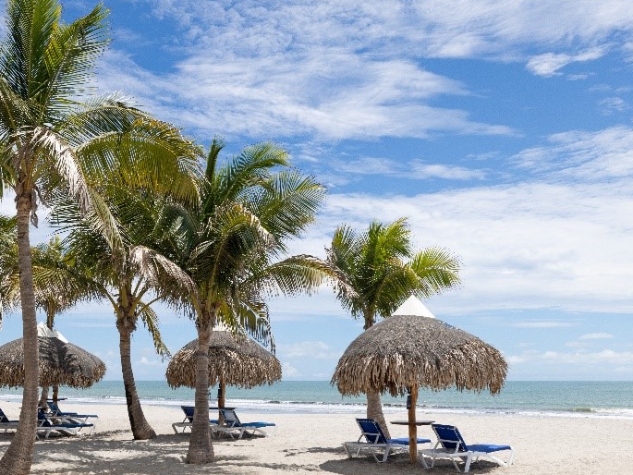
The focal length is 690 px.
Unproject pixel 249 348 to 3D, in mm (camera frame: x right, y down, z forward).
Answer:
(-1655, 2715, 16722)

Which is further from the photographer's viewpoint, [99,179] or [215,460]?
[215,460]

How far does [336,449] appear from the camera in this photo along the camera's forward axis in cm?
1421

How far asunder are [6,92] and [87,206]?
1776 mm

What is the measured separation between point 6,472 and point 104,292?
6.69m

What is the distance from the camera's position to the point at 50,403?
2034 cm

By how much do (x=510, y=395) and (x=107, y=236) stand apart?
71878mm

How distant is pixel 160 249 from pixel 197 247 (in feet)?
2.54

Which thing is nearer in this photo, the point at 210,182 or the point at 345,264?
the point at 210,182

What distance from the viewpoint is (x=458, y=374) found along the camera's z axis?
11.3m

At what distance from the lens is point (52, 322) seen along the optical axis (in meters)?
18.5

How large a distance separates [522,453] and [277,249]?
6422mm

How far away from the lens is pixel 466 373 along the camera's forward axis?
1135 centimetres

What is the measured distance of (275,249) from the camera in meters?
12.3

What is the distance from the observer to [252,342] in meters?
17.2

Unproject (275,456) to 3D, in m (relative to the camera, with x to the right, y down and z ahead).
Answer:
(-0.79, 4.17, 13.09)

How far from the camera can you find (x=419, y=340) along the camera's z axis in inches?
453

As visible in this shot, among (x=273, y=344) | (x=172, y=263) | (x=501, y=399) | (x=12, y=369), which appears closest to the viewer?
(x=172, y=263)

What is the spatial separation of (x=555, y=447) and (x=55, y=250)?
512 inches

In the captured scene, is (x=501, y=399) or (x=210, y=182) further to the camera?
(x=501, y=399)

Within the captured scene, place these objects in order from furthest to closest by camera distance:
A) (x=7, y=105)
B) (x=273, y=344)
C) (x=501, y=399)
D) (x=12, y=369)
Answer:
1. (x=501, y=399)
2. (x=12, y=369)
3. (x=273, y=344)
4. (x=7, y=105)

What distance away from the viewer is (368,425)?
12558 mm

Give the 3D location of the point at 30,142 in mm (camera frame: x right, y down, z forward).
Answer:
(-3571, -1184, 8376)
